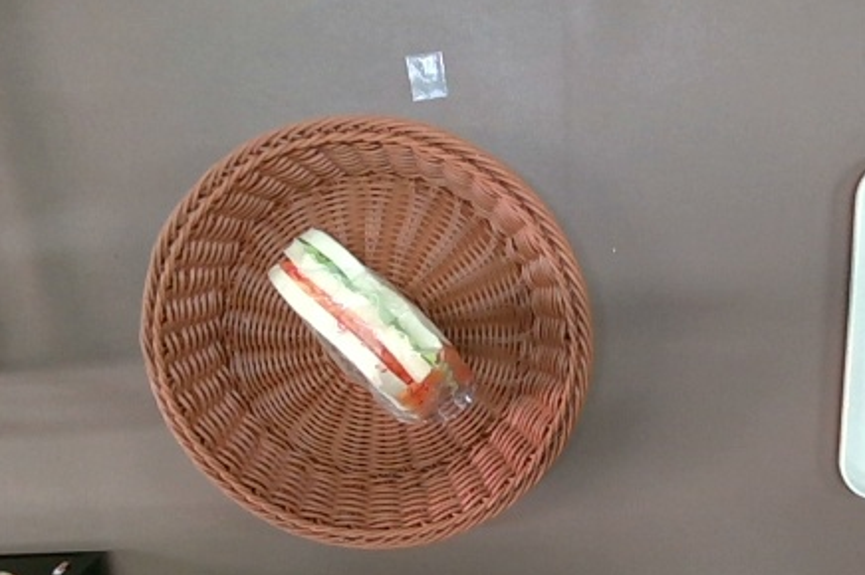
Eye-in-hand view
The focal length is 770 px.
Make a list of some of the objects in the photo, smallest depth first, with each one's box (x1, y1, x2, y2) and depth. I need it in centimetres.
wrapped sandwich: [268, 230, 472, 420]; 45.7 cm
small silver square: [407, 52, 448, 101]; 52.5 cm
brown wicker basket: [143, 117, 593, 547]; 55.8 cm

